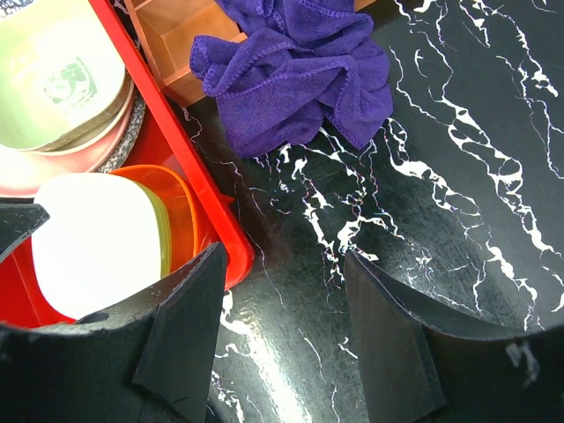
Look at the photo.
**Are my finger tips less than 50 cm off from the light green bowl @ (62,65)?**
yes

